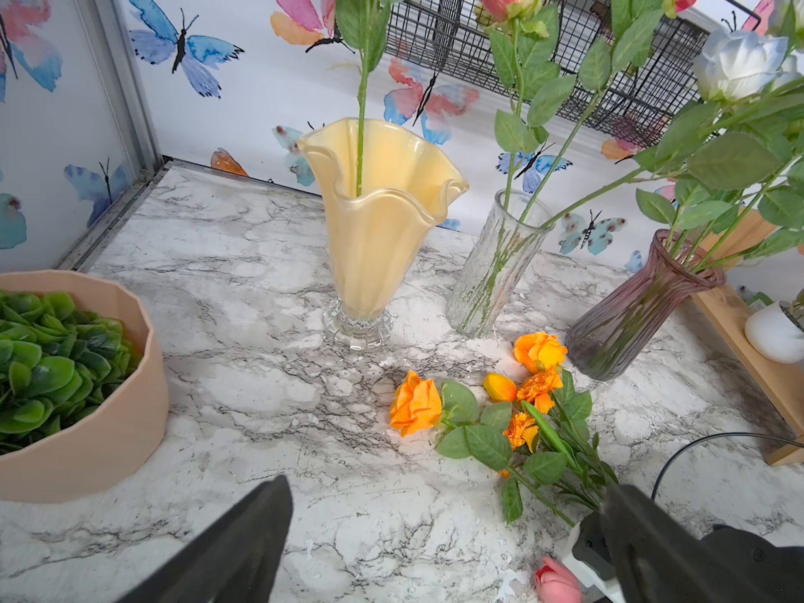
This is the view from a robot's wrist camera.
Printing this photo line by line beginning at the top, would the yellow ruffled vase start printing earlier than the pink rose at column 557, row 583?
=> Yes
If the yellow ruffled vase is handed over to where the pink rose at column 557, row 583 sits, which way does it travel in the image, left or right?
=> Right
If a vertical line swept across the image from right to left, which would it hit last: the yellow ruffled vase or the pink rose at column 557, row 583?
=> The yellow ruffled vase
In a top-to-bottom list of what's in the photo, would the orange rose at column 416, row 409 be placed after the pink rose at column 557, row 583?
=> No
